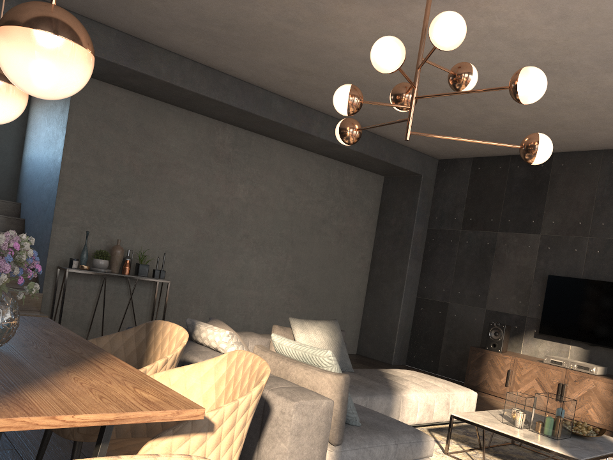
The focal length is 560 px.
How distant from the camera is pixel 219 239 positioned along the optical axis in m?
6.93

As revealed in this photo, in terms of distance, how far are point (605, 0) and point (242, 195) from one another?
4.53 meters

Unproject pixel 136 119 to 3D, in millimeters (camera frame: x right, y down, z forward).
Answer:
(-1826, -1178, 6237)

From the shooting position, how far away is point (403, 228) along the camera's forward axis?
825 cm

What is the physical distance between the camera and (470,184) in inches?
309

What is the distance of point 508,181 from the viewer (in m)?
7.40

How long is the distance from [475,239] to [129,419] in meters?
6.87

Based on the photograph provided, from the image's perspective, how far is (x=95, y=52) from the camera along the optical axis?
17.1 ft

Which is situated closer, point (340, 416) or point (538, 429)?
point (340, 416)

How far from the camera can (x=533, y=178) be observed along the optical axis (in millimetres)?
7144

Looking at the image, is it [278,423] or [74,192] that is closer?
[278,423]

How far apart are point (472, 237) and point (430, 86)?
9.38ft

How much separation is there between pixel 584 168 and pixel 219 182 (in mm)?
4320

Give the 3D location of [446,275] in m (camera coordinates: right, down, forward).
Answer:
(1.96, 0.63, 7.88)

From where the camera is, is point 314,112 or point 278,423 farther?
point 314,112

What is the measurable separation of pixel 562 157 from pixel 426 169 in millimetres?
1880

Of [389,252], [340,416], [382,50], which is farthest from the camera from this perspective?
[389,252]

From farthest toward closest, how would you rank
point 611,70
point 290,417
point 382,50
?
point 611,70 > point 382,50 > point 290,417

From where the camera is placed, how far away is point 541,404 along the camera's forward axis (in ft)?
12.1

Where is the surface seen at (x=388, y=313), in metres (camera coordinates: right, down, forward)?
(1.20, 1.22, 8.18)

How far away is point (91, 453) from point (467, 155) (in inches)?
249

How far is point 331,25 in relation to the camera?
451 cm

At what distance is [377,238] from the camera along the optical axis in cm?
860
